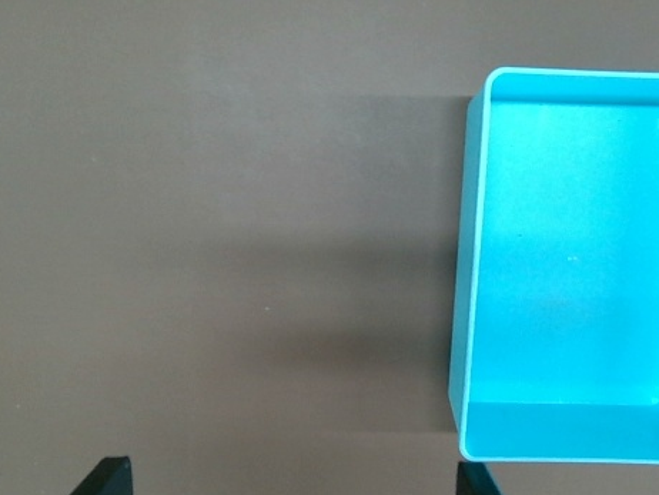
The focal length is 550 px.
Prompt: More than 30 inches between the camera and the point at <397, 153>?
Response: nope

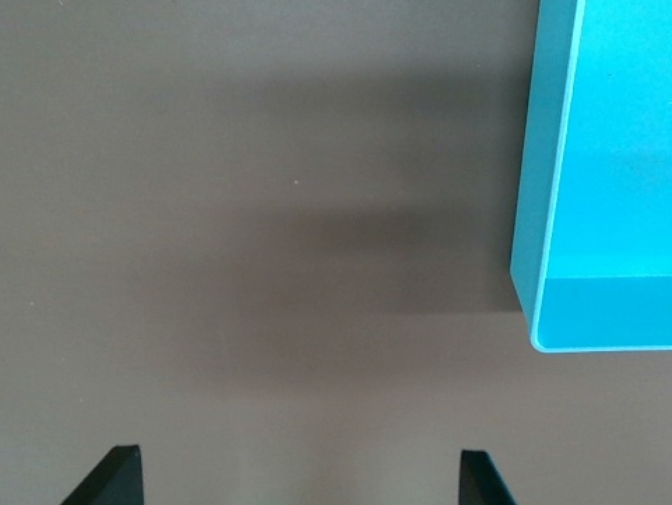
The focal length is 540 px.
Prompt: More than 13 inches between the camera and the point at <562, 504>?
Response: yep

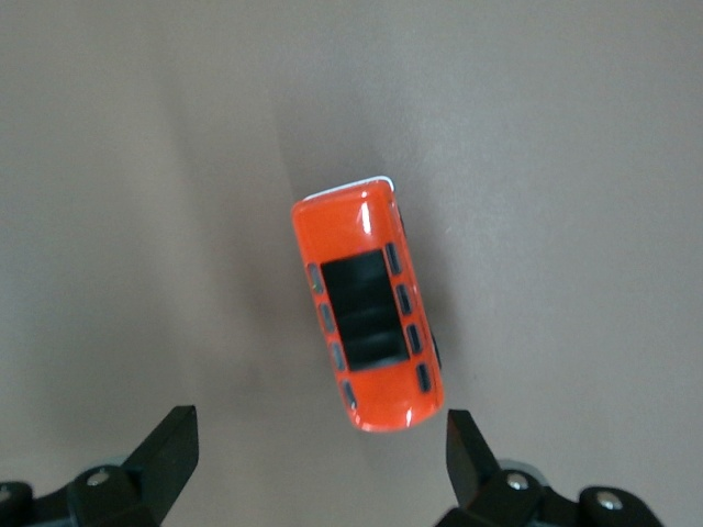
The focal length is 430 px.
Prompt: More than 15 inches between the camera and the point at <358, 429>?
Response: nope

